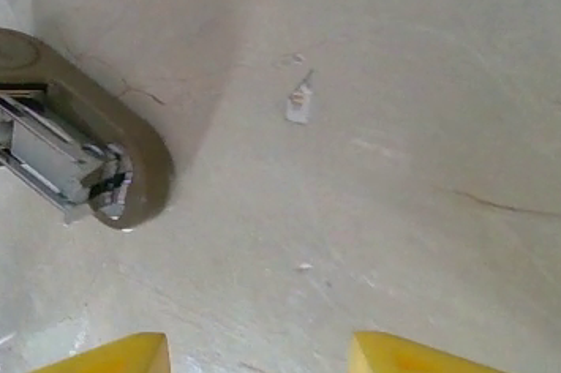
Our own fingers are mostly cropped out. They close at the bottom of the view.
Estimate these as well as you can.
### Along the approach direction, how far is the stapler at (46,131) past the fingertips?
2.3 in

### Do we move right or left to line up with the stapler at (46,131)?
left

